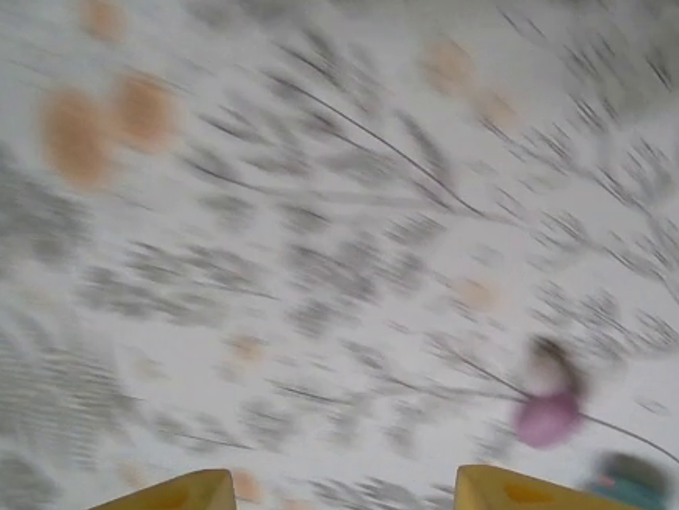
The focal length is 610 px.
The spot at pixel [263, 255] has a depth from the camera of 22.1 cm.
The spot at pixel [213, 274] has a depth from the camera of 23.5 cm.
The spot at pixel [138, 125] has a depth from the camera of 23.2 cm.
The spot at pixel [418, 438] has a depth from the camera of 21.2 cm.
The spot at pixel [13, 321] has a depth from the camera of 31.5 cm.
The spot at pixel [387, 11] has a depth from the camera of 17.3 cm.
